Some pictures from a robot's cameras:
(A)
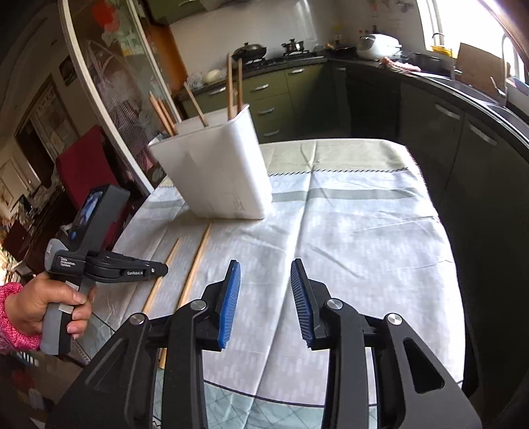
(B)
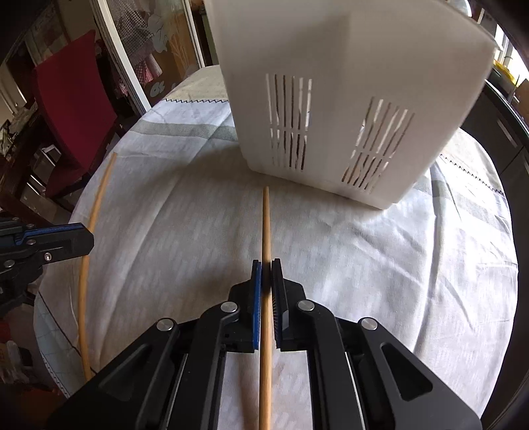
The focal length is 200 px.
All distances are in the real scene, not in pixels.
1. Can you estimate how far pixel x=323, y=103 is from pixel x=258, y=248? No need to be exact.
0.10 meters
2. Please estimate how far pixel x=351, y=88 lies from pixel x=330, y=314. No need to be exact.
0.10 meters
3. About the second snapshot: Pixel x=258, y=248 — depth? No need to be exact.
0.15 meters
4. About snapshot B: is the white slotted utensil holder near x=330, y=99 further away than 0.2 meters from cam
no
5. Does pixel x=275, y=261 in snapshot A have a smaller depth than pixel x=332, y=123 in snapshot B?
no
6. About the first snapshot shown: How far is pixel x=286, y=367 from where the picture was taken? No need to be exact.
0.16 meters
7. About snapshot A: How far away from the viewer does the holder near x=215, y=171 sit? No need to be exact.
0.25 meters
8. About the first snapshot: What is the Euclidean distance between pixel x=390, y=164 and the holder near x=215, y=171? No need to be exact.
0.31 meters
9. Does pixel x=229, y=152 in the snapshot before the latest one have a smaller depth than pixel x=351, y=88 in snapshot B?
no
